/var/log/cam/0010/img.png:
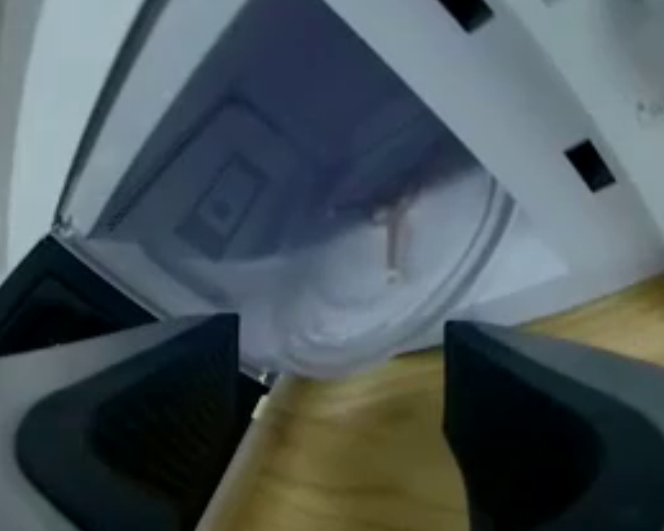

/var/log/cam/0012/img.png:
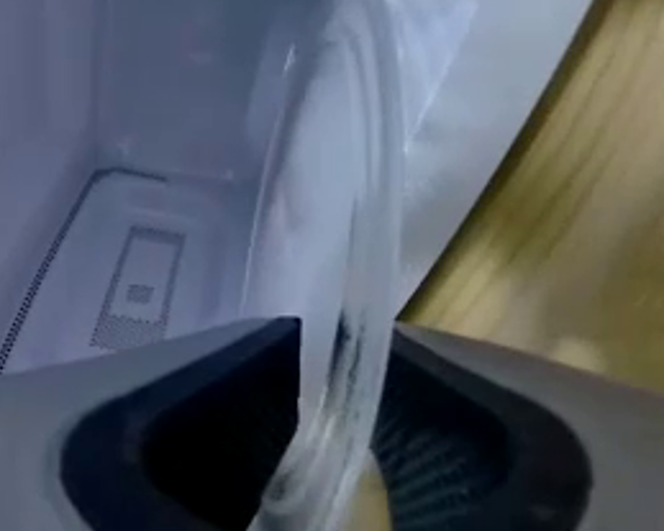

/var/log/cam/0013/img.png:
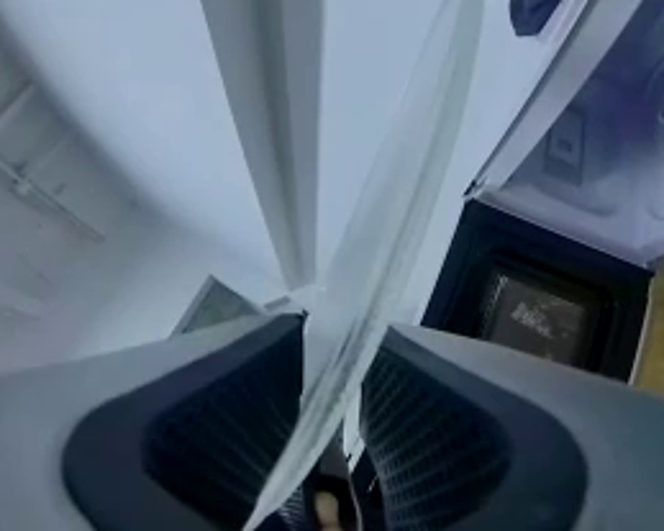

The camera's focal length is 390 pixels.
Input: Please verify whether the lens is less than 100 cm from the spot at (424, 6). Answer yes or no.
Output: Yes
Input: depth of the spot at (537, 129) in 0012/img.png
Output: About 10.9 cm
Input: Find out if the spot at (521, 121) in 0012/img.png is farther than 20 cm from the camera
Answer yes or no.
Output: No
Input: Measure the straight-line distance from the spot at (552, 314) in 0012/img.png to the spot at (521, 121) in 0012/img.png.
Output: About 5.6 cm
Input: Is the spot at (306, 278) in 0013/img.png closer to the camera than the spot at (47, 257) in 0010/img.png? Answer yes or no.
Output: No
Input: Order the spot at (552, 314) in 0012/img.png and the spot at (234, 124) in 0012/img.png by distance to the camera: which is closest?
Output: The spot at (552, 314) in 0012/img.png
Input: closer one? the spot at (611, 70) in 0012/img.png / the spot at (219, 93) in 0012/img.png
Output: The spot at (611, 70) in 0012/img.png
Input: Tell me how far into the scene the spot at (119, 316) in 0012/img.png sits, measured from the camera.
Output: About 30.8 cm
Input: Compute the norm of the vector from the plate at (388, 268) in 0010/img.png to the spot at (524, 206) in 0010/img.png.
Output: About 15.3 cm
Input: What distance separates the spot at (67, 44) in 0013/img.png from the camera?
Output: About 96.7 cm
